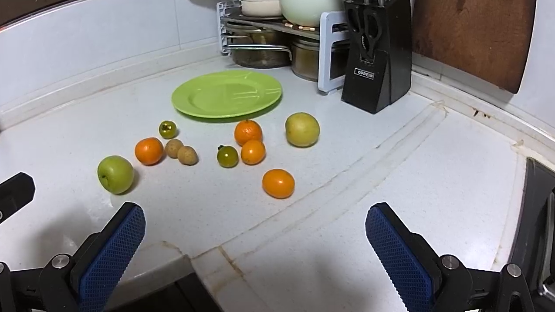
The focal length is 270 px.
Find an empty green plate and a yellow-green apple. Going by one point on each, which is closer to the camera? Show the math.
Empty green plate: pixel (227, 95), depth ~ 54.6 cm
Yellow-green apple: pixel (302, 129), depth ~ 36.5 cm
Compare the depths: 36.5 < 54.6
Closer: yellow-green apple
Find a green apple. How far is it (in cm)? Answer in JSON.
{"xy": [116, 174], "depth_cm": 29.3}
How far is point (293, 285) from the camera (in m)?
0.207
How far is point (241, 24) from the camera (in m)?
0.657
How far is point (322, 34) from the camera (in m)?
0.465
